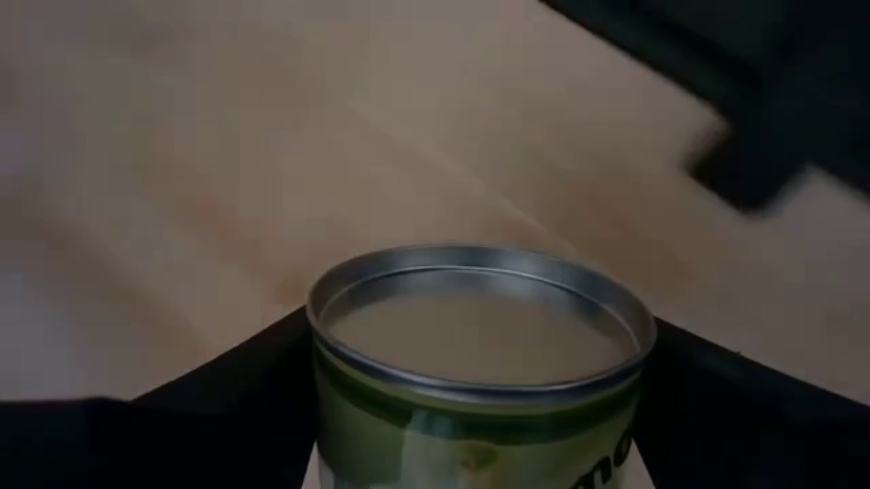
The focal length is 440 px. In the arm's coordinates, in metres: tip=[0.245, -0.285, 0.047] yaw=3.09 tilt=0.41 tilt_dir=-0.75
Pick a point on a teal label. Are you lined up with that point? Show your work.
Teal label: at (408, 446)
Spot straight below the gripper: (478, 324)
Gap right in the picture ≈ -0.001 m
Gap up in the picture ≈ -0.009 m
Picture right, in the arm's axes = (cos(yaw), sin(yaw)) = (cos(3.09), sin(3.09)) = (-0.999, 0.052)
Picture up, in the arm's axes = (-sin(yaw), cos(yaw)) = (-0.052, -0.999)
Move = gap right × picture right + gap up × picture up = -0.001 × (-0.999, 0.052) + (-0.009) × (-0.052, -0.999) = (0.001, 0.009) m
Target = tip + move = (0.245, -0.285) + (0.001, 0.009) = (0.246, -0.276) m
Length of the move = √(0.001² + 0.009²) = 0.009 m
Lined up (within 0.02 m)? 0.009 < 0.02, so yes
